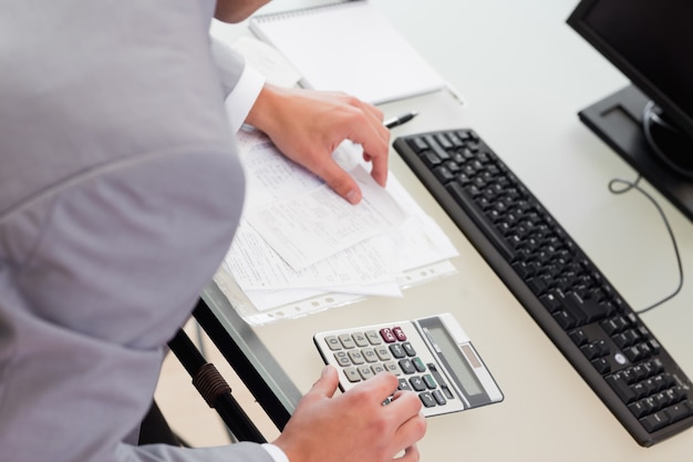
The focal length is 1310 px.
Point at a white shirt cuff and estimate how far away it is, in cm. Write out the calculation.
Pixel: (244, 96)
Edges: (231, 129), (255, 70)
Size in the image = √((255 − 231)² + (129 − 70)²) = 64 px
Actual size ≈ 6.9 cm
Distance from the camera = focal length × actual size ÷ size in the image = 1310 × 6.9 ÷ 64 = 141.2 cm
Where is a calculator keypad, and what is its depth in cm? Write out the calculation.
Pixel: (391, 360)
Edges: (327, 336), (454, 397)
Size in the image = √((454 − 327)² + (397 − 336)²) = 141 px
Actual size ≈ 13.9 cm
Distance from the camera = focal length × actual size ÷ size in the image = 1310 × 13.9 ÷ 141 = 129.1 cm
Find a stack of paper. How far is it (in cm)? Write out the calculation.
Pixel: (321, 237)
Edges: (235, 237), (447, 239)
Size in the image = √((447 − 235)² + (239 − 237)²) = 212 px
Actual size ≈ 22.3 cm
Distance from the camera = focal length × actual size ÷ size in the image = 1310 × 22.3 ÷ 212 = 137.8 cm
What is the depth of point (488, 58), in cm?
172.1
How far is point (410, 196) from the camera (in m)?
1.472
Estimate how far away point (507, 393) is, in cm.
134.1
